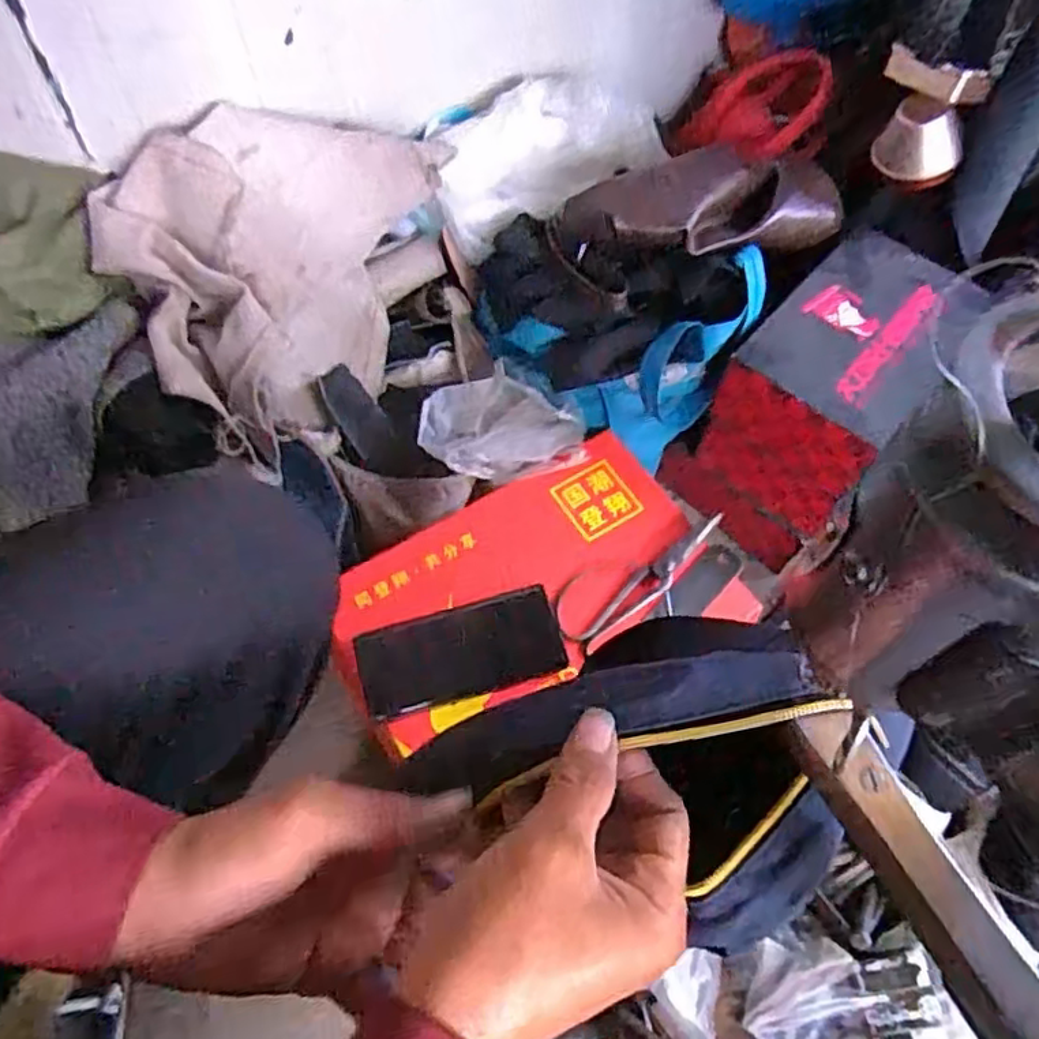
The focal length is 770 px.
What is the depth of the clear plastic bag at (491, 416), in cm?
66.3
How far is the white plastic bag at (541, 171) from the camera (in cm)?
69.1
